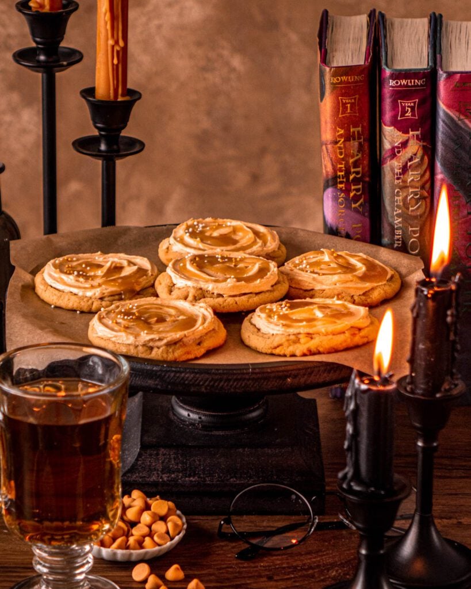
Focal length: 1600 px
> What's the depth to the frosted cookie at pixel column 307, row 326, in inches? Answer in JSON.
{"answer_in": 37.6}
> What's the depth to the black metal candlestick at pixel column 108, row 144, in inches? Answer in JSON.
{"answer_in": 41.5}
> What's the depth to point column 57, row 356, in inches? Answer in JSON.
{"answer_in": 33.0}
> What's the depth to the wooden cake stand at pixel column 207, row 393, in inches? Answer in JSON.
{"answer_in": 36.1}
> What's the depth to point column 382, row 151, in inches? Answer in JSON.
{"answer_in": 42.5}
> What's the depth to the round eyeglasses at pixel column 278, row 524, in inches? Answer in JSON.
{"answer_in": 36.7}
